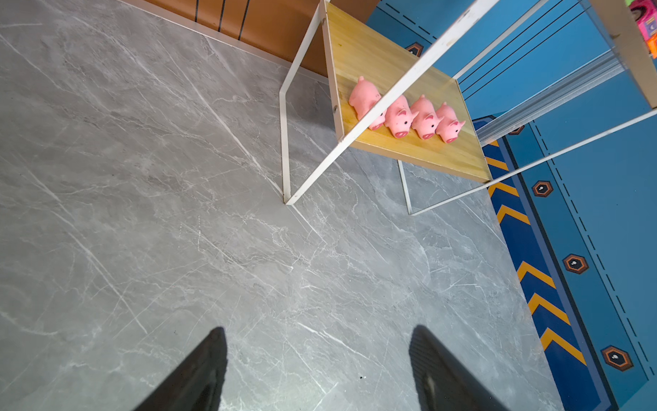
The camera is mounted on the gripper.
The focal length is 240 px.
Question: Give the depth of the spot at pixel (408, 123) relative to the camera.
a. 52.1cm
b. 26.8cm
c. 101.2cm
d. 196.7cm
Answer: b. 26.8cm

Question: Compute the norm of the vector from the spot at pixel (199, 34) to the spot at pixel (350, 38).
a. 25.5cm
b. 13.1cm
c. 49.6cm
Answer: a. 25.5cm

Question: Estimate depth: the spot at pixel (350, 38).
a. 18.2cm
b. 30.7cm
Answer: b. 30.7cm

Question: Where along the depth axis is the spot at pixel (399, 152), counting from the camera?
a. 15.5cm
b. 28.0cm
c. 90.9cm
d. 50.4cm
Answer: b. 28.0cm

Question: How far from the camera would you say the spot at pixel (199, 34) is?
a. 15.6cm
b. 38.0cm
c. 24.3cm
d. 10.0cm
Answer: b. 38.0cm

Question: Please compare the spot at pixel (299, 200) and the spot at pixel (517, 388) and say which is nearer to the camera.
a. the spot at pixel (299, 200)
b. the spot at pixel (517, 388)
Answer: a. the spot at pixel (299, 200)

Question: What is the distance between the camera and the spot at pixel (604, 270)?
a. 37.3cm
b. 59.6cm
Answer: b. 59.6cm

